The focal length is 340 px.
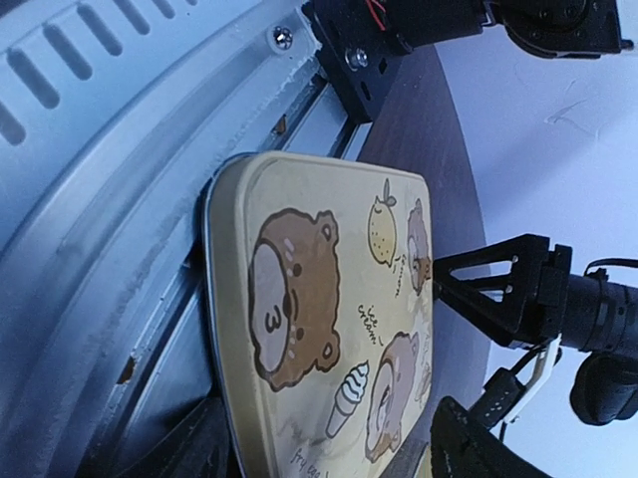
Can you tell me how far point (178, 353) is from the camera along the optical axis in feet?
0.279

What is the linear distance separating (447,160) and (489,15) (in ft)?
0.652

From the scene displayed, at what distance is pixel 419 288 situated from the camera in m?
0.218

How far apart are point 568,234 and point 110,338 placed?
69.8 cm

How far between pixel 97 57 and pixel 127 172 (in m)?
0.030

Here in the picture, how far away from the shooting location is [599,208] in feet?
1.500

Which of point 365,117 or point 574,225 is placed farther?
point 574,225

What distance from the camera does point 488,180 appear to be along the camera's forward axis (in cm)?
52.3

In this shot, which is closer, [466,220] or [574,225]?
[466,220]

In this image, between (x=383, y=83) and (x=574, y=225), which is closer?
(x=383, y=83)

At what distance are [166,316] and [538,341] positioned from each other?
9.32 inches

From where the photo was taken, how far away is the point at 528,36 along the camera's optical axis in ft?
0.456

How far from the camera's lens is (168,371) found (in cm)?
8.2

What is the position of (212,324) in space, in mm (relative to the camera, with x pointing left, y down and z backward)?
(31, 25, -90)

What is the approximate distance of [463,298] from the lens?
0.235m

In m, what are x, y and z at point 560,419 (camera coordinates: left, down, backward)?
(-0.533, 0.412, -0.553)

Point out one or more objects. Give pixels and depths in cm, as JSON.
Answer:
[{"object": "grey slotted rail", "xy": [90, 199], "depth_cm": 6.3}]

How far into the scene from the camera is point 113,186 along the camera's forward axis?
0.224 ft
